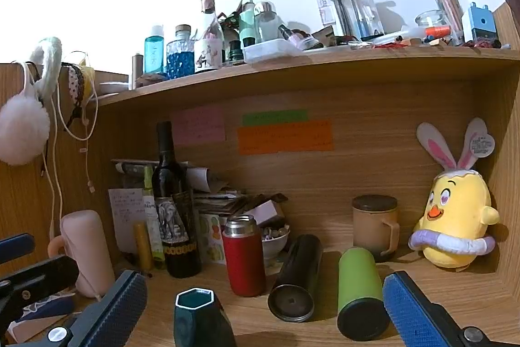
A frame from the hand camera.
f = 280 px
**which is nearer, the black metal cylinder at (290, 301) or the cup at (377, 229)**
the black metal cylinder

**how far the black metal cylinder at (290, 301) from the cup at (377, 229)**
~22.2 centimetres

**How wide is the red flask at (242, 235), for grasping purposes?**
~5.8 centimetres

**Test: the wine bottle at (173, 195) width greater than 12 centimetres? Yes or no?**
no

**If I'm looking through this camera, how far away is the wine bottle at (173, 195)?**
~48.6 centimetres

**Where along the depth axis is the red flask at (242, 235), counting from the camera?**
~42.2 centimetres

